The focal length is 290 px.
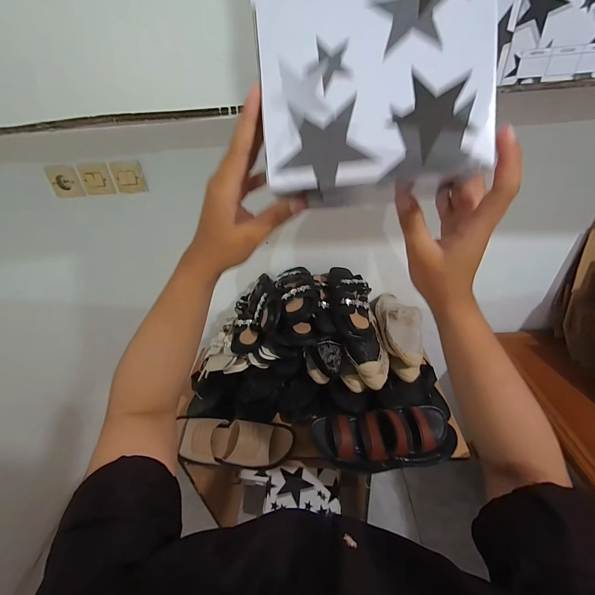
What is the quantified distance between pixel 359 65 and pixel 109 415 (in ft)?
1.240

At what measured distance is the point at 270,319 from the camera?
734mm

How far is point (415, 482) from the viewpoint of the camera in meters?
1.303

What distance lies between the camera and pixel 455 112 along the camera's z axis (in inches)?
7.17

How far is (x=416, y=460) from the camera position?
2.208ft

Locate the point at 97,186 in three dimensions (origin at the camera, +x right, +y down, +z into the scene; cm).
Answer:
(-53.9, -30.0, 79.1)

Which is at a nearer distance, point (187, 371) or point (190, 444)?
point (187, 371)

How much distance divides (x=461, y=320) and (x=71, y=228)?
3.859 feet

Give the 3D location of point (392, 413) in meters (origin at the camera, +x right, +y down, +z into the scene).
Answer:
(0.222, 0.271, 0.686)

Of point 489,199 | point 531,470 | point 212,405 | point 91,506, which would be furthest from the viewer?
point 212,405

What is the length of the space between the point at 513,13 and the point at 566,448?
2.777 feet

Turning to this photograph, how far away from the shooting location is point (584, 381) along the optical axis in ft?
2.871

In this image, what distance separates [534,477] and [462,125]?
0.309 m

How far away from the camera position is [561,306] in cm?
92.4

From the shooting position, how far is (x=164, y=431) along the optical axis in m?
0.320

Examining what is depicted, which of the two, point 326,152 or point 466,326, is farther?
point 466,326

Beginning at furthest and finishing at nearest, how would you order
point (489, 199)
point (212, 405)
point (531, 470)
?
point (212, 405) → point (531, 470) → point (489, 199)

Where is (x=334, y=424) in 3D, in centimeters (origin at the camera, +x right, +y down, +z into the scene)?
(8.6, 29.9, 69.3)

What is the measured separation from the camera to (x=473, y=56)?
176mm

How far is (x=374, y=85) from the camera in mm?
186

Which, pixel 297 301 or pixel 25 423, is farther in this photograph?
pixel 25 423

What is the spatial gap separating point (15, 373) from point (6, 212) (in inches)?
19.31

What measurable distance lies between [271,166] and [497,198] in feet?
0.522
